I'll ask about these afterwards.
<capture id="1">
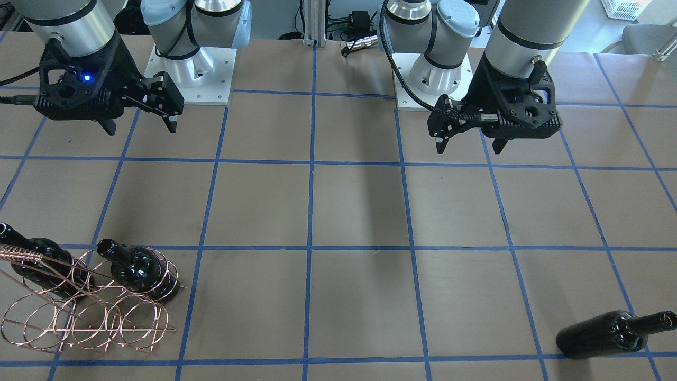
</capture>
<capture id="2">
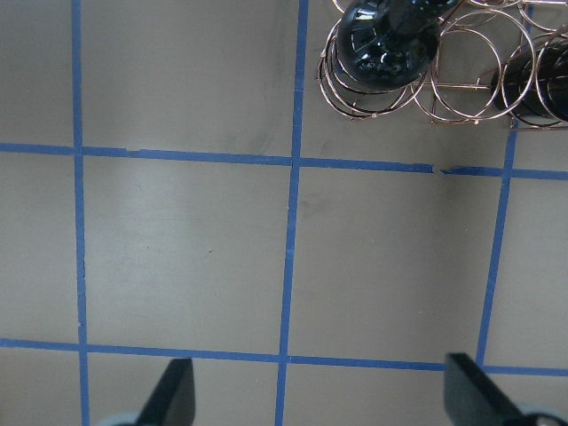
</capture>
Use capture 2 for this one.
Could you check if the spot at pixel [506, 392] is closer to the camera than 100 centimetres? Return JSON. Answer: {"answer": true}
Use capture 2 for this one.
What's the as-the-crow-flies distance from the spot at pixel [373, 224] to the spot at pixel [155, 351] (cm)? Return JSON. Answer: {"answer_cm": 30.4}
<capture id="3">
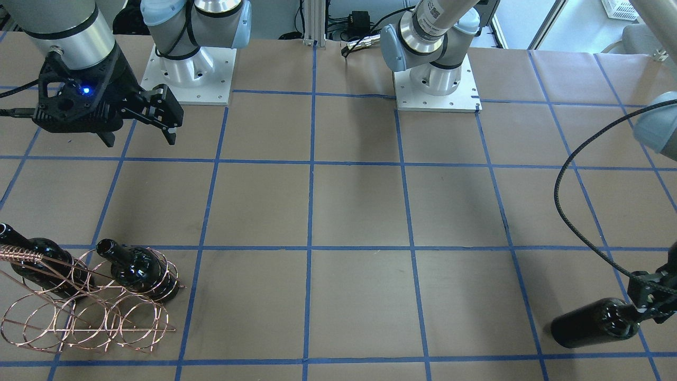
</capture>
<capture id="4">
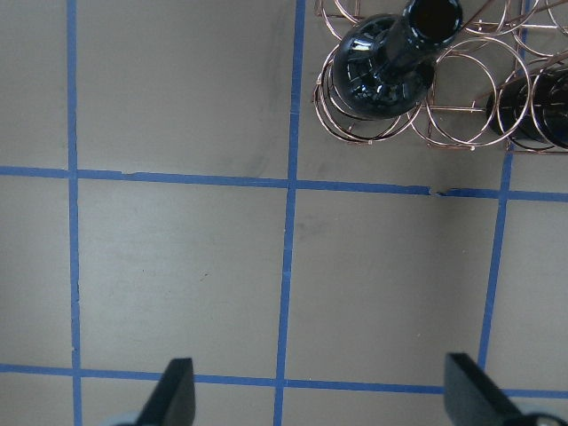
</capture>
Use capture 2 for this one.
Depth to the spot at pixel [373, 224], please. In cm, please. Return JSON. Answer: {"answer_cm": 47.1}
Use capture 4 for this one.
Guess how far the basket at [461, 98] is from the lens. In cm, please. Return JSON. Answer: {"answer_cm": 44.3}
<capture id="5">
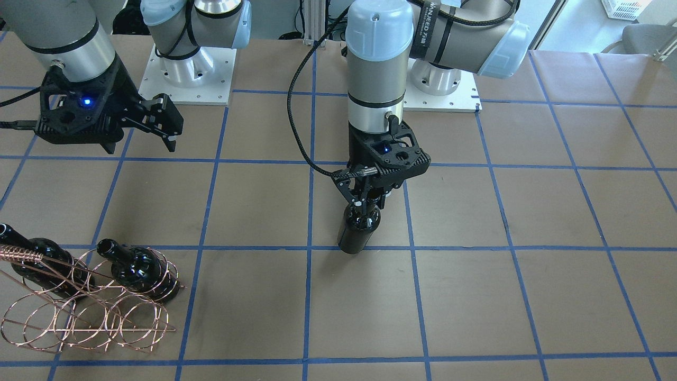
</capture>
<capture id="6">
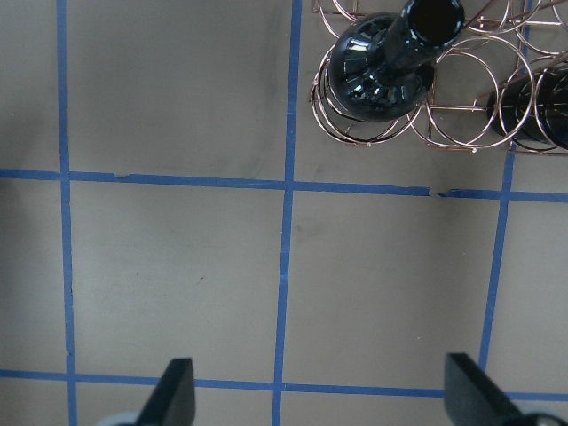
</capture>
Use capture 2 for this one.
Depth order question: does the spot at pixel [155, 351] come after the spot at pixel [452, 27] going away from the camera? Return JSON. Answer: {"answer": true}
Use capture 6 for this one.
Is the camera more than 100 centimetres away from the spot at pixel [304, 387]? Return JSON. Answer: {"answer": false}
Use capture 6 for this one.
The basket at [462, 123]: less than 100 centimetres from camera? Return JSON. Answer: {"answer": true}
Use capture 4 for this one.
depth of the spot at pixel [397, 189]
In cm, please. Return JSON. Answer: {"answer_cm": 45.8}
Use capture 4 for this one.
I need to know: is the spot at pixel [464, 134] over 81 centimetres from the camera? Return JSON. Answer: {"answer": false}
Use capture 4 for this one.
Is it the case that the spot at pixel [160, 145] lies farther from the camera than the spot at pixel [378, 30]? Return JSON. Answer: {"answer": true}
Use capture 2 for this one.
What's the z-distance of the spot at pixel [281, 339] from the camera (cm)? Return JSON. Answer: {"answer_cm": 49.6}
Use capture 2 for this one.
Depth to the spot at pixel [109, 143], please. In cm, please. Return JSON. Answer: {"answer_cm": 45.9}
